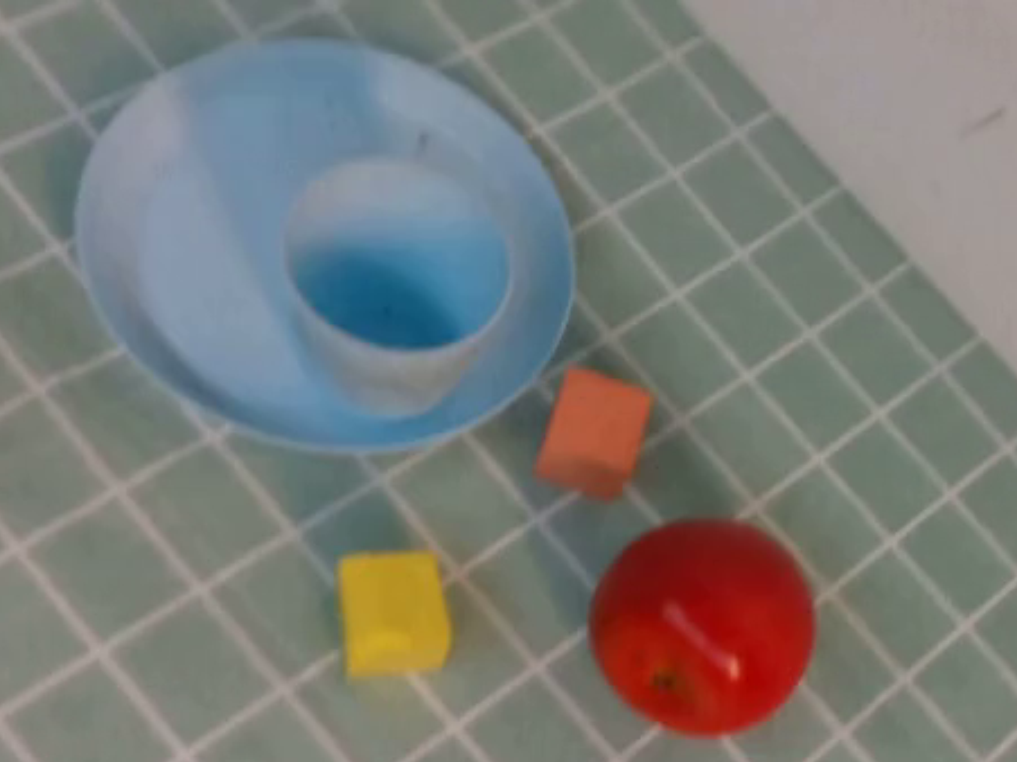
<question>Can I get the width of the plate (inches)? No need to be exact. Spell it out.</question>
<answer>eight inches</answer>
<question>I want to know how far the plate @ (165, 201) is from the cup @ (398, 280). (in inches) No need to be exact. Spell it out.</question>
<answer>four inches</answer>
